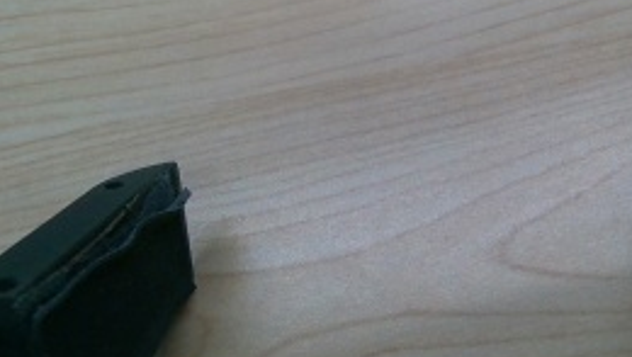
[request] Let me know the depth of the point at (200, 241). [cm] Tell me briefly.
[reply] 10.6cm from the camera.
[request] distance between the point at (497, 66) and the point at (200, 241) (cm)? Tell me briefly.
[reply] 7.2cm or so.
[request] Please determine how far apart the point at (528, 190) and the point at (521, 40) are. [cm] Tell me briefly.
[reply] About 3.7cm apart.
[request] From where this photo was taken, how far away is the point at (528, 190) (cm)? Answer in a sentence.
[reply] It's about 9.9cm away.
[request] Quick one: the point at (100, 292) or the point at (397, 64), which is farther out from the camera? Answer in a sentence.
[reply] The point at (397, 64), it's more distant.
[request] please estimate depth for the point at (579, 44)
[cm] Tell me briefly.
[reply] Depth: 11.1cm.
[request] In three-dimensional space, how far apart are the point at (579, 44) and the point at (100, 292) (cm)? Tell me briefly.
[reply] Straight line: 10.4cm.
